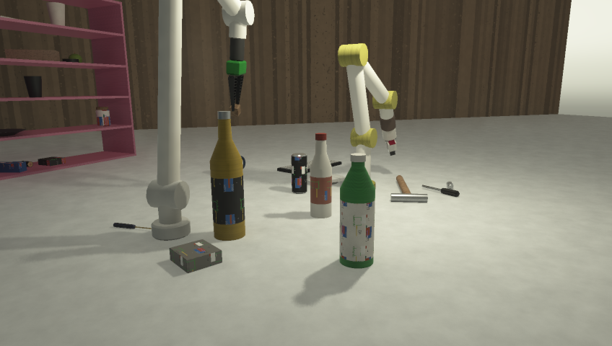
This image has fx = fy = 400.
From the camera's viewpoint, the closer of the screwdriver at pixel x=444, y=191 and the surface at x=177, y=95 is the surface at x=177, y=95.
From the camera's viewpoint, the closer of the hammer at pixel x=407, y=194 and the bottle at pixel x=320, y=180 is the bottle.
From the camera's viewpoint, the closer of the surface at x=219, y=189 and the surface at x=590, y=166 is the surface at x=219, y=189.
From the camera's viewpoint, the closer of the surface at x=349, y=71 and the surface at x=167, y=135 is the surface at x=167, y=135.
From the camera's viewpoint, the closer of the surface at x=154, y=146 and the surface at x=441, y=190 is the surface at x=441, y=190.
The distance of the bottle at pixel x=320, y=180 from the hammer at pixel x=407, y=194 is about 0.33 m.
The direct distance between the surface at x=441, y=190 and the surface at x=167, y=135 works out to 0.89 m.
